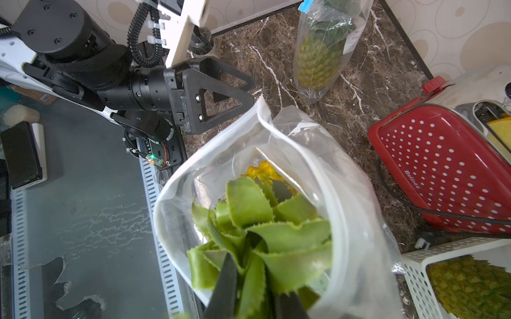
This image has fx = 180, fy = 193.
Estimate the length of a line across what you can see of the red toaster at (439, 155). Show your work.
Actual size ≈ 30.1 cm
Edges: (439, 76), (439, 228)
Size in pixels = 228 - 76 = 152 px
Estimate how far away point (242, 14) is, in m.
0.621
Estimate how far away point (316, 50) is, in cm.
38.3
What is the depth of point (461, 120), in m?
0.282
